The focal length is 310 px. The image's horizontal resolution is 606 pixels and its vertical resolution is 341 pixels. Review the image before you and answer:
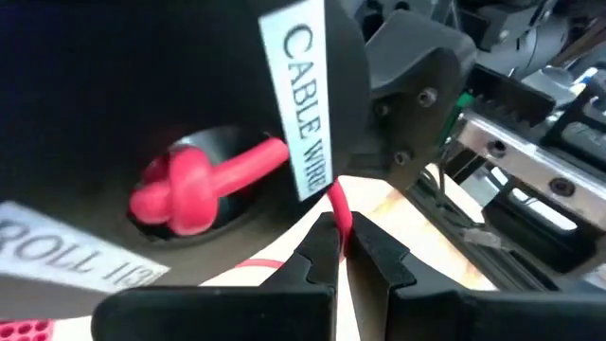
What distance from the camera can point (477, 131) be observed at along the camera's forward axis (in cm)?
9.7

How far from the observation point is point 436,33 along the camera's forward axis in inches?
3.45

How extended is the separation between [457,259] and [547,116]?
0.439 m

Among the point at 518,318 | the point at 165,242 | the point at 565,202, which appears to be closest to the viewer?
the point at 518,318

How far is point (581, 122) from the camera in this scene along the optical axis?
3.38 inches

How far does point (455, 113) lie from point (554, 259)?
5.4cm

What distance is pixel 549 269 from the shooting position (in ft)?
0.310

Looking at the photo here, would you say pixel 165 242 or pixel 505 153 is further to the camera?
pixel 505 153

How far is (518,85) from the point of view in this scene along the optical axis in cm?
9.4

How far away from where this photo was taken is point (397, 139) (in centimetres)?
10.9

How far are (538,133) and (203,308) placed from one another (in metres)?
0.103

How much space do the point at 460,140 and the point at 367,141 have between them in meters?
0.031

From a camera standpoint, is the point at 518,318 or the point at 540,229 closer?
the point at 518,318

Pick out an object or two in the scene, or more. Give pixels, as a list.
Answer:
- red cord [338,205]

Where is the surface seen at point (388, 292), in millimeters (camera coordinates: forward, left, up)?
(58, -16, -22)

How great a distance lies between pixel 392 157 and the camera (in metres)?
0.114

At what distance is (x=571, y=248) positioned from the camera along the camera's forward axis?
90 mm

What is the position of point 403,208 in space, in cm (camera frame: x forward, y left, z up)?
(49.2, -15.7, -5.6)
